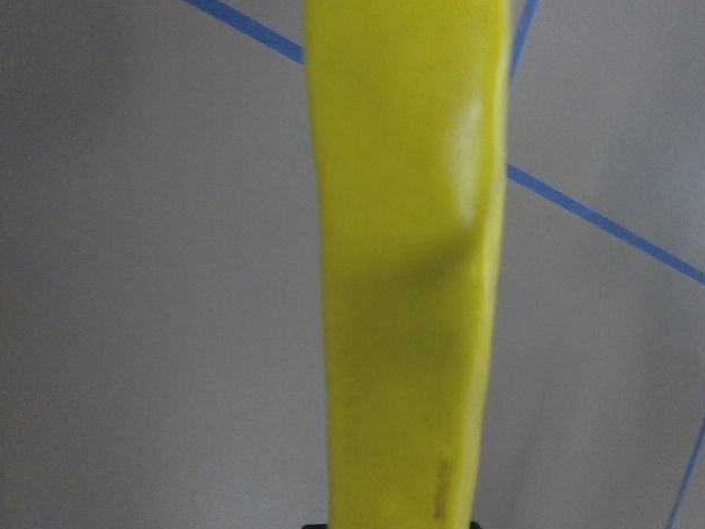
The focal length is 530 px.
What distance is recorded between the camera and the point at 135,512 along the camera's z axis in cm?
33.5

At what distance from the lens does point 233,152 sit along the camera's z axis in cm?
32.7

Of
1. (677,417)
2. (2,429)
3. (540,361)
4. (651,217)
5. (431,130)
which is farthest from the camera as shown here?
(677,417)

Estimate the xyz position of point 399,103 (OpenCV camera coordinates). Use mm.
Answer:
(10, -33, 107)

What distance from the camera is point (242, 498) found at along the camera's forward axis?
36.3cm

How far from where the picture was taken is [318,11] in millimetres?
107

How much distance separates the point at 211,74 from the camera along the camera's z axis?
0.315 meters

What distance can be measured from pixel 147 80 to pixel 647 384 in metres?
0.519

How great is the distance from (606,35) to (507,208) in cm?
17.0

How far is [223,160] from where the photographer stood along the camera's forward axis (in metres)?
0.325

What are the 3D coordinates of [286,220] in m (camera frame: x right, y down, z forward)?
(-0.043, -0.029, 0.348)

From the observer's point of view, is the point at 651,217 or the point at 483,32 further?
the point at 651,217

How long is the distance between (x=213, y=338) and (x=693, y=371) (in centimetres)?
50.0

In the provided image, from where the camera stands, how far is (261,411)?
360mm

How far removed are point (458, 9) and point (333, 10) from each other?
0.025 metres

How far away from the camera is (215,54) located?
12.37 inches

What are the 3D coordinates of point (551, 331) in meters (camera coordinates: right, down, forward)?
(0.173, 0.058, 0.461)

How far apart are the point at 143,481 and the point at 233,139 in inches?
8.76

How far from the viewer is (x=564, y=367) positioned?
47.4 centimetres

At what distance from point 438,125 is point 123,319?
0.265 meters

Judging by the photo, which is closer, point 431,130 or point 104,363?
point 431,130

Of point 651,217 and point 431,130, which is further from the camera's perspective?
point 651,217

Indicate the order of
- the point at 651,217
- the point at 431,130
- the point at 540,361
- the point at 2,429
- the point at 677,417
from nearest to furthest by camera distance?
the point at 431,130
the point at 2,429
the point at 540,361
the point at 651,217
the point at 677,417
